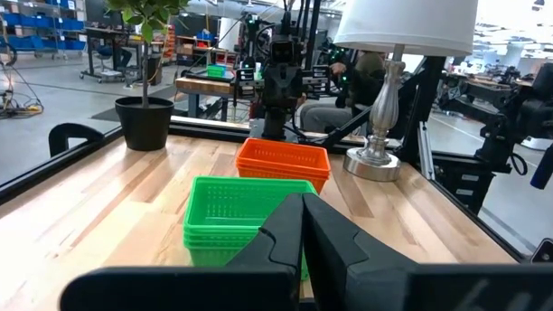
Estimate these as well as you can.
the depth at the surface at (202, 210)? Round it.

39cm

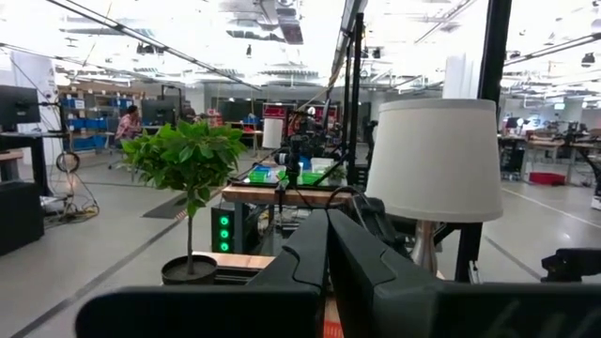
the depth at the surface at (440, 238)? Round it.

70cm

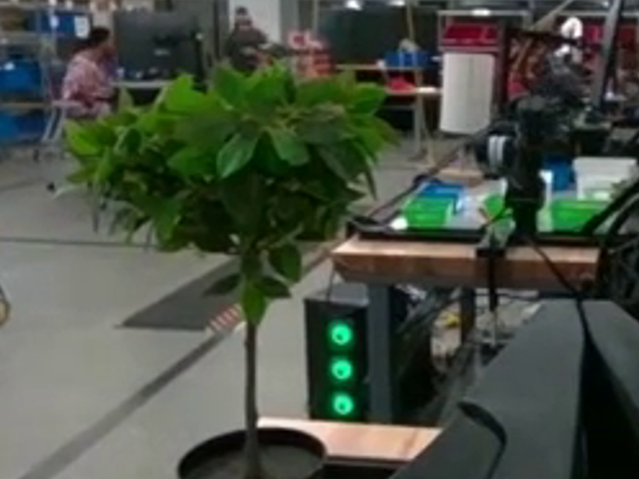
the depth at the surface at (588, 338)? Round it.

9cm

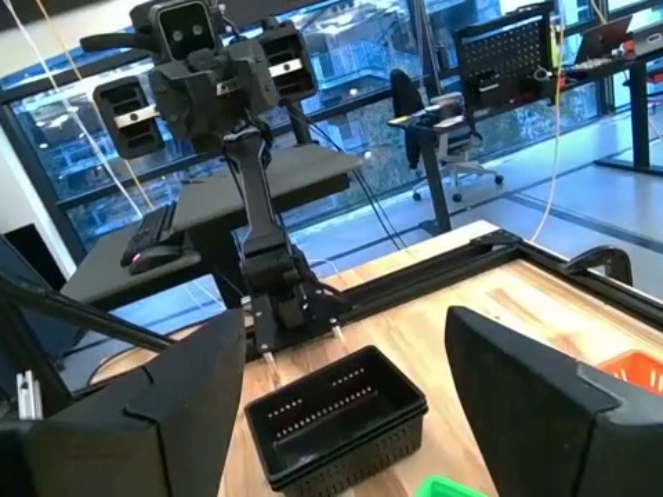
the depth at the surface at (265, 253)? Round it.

62cm

